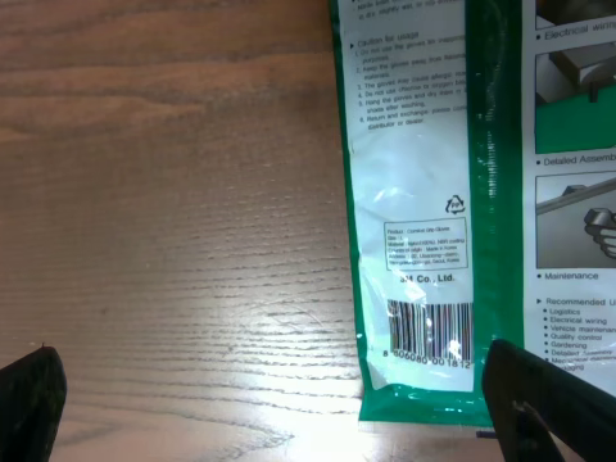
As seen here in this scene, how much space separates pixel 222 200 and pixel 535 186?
14.0 centimetres

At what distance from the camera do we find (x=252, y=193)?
8.24 inches

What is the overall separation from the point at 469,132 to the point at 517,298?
0.074m

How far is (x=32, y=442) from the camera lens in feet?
0.259

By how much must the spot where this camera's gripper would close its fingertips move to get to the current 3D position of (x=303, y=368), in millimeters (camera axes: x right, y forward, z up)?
(7, 128, -39)

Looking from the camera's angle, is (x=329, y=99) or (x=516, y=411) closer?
(x=516, y=411)

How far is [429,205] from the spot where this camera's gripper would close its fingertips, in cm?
12.0

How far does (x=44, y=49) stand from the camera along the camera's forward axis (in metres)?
0.208

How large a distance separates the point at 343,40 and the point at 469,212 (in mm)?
92

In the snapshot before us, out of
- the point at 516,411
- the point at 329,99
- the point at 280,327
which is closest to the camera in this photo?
the point at 516,411

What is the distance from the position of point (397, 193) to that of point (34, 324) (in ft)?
0.741

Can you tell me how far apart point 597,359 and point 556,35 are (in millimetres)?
132

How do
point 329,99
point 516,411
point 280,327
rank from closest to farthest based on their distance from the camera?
1. point 516,411
2. point 329,99
3. point 280,327

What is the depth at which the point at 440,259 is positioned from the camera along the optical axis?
0.625ft

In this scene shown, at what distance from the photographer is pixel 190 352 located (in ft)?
0.752

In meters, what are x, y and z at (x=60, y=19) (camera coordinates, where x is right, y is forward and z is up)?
(-0.130, 0.205, 0.111)

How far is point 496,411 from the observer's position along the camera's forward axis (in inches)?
3.68

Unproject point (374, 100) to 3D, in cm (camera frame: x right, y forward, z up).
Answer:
(2.8, 18.4, 5.7)

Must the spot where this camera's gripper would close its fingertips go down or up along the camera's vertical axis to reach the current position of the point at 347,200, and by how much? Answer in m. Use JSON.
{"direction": "up", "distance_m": 0.049}

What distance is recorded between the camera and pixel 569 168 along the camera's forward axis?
0.569 feet

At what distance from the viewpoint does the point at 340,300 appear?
0.214 metres

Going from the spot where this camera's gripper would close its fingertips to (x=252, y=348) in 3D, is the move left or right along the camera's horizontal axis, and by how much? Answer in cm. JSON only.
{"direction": "left", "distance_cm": 2.1}

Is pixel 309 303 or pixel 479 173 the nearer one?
pixel 479 173

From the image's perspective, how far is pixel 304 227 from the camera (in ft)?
0.687

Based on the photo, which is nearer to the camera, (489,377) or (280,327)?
(489,377)

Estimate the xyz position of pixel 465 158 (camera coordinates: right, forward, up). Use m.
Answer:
(0.065, 0.181, 0.030)

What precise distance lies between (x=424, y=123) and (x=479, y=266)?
66mm
